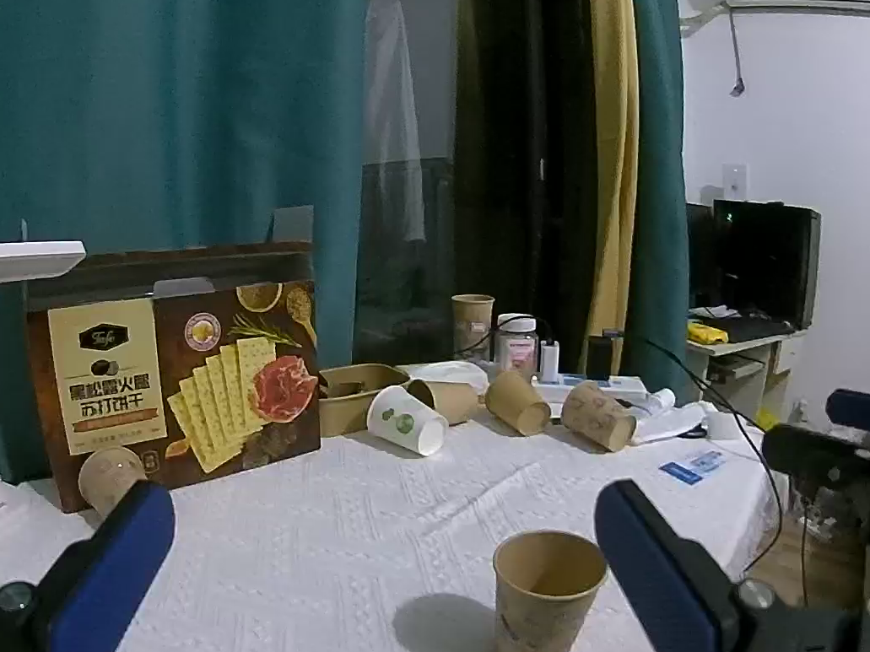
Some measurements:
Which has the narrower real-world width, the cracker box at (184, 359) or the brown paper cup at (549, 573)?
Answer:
the brown paper cup
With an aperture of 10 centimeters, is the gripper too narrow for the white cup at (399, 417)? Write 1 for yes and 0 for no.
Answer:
0
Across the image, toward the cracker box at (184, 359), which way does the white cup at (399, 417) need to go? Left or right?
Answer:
left
